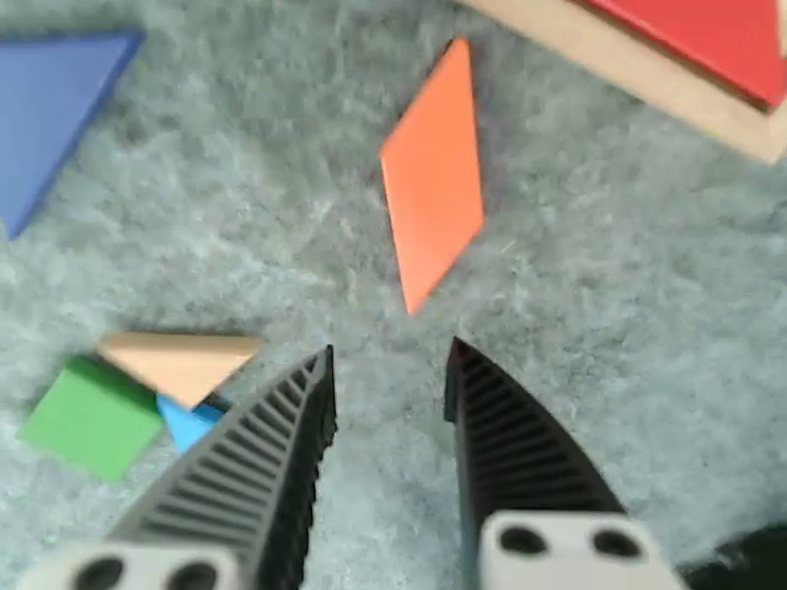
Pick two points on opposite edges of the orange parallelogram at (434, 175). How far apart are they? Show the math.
Actual span ≈ 2.7 cm
Opposite edges: (383, 180), (479, 172)
Span in the image = √((479 - 383)² + (180 - 172)²) = 96 px
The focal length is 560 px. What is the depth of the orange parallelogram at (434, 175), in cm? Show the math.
Distance = focal length · actual span / span in the image = 560 · 2.7 / 96 = 15.8 cm
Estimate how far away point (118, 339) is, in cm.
17.8
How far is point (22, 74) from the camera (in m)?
0.134
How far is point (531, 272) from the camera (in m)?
0.170
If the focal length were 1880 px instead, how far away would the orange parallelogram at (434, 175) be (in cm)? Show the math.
Distance = focal length · actual span / span in the image = 1880 · 2.7 / 96 = 52.9 cm
